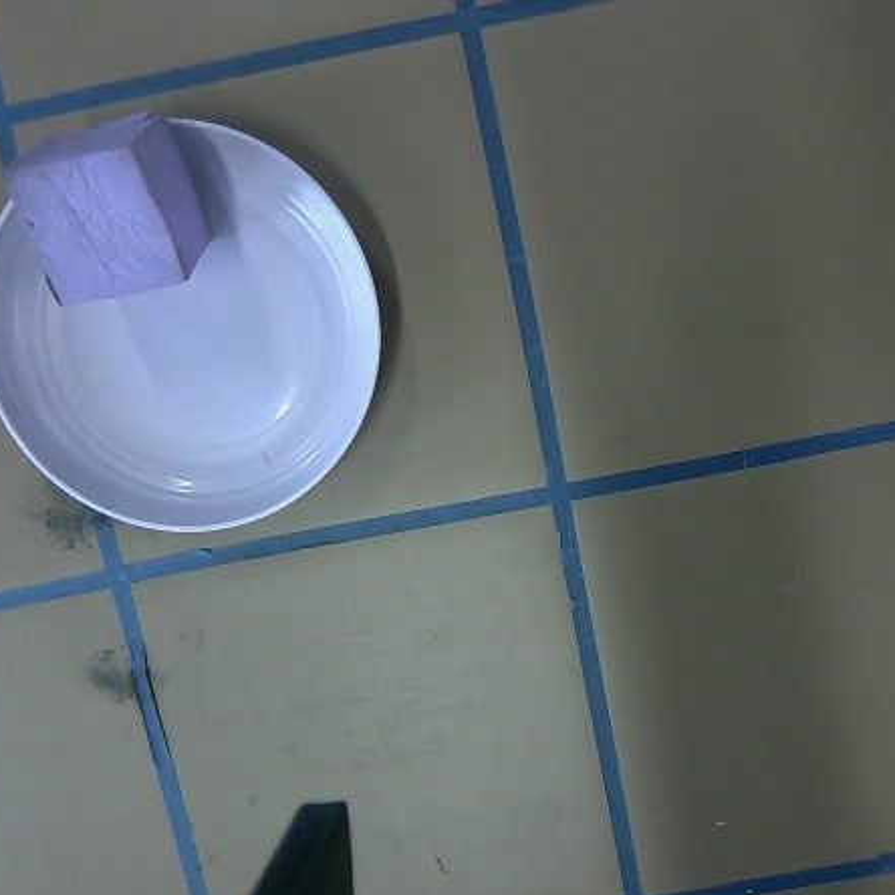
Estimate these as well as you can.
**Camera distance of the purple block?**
around 0.400 metres

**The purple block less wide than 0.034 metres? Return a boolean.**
false

